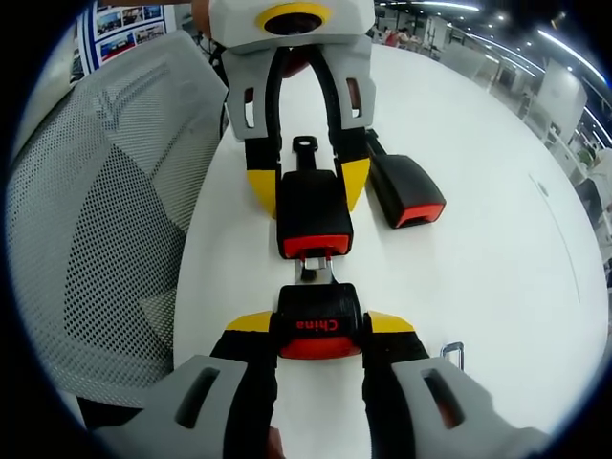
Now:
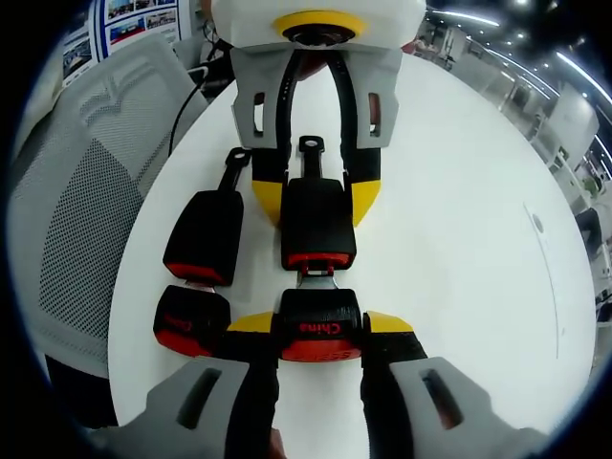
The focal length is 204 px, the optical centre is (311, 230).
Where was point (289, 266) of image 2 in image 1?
moved
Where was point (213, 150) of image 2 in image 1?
hidden
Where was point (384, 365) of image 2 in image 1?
on the gripper
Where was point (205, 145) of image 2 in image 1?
hidden
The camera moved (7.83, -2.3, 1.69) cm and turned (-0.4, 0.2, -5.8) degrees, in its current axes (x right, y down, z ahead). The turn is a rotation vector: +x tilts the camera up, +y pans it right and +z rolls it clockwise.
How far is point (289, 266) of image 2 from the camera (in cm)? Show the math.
Match in image 1: it moved, so can't triangulate
Estimated depth ≈ 13.9 cm
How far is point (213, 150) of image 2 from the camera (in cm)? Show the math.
Match in image 1: hidden, so can't triangulate
Estimated depth ≈ 22.3 cm
